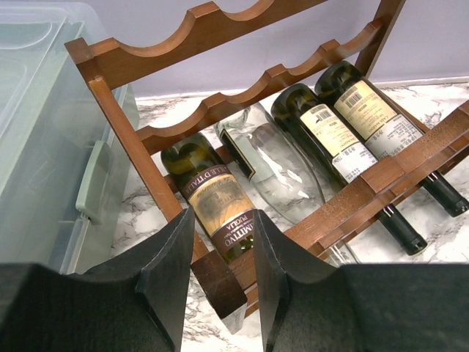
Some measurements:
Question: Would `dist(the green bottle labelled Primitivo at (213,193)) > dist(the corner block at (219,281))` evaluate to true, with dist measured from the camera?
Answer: Yes.

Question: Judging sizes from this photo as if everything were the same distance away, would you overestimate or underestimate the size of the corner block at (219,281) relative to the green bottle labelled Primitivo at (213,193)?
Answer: Overestimate.

